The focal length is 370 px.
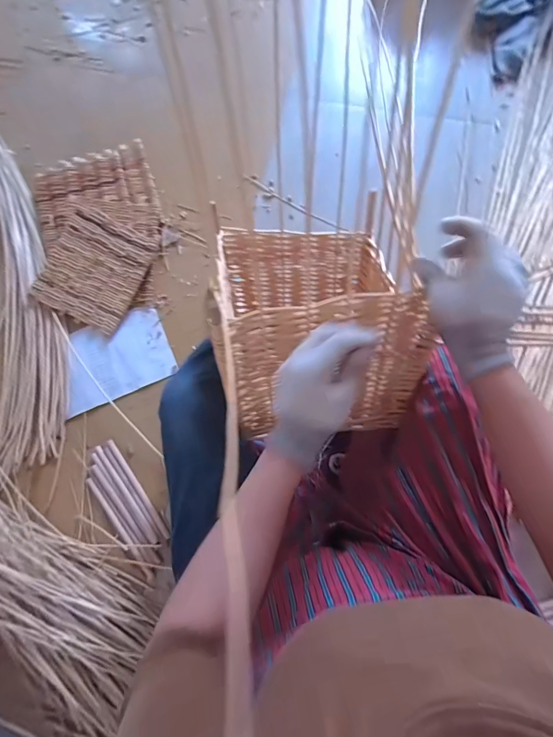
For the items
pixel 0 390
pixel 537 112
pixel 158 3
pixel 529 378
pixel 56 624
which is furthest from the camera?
pixel 158 3

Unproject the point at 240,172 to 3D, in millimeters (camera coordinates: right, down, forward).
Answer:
(-106, -580, 1093)

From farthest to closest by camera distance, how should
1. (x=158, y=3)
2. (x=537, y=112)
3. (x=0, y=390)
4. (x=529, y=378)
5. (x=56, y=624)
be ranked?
(x=158, y=3)
(x=537, y=112)
(x=0, y=390)
(x=529, y=378)
(x=56, y=624)

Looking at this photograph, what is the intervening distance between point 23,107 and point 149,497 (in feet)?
4.173

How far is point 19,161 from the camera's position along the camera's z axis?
1117mm

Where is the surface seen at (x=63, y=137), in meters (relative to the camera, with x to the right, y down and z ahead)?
(-0.657, -0.715, 1.141)

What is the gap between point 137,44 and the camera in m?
1.218

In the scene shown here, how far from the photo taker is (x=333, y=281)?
74.2 cm

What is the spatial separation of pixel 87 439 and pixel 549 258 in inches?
49.49

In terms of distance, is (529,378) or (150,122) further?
(150,122)

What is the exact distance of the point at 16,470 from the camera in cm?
86.9

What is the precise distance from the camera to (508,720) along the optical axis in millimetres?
177

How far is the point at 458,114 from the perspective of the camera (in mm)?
1119

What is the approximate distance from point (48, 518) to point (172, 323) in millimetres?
548

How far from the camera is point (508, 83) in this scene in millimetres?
1116

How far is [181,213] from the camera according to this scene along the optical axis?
1.067 metres

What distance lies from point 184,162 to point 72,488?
0.944m

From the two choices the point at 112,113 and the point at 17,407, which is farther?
the point at 112,113

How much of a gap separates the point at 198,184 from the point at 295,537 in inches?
39.45

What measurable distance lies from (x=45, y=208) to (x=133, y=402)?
62.1cm

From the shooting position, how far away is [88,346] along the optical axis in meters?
0.956

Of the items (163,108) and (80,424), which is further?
(163,108)

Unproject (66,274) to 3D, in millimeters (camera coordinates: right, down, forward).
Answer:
(-561, -251, 986)
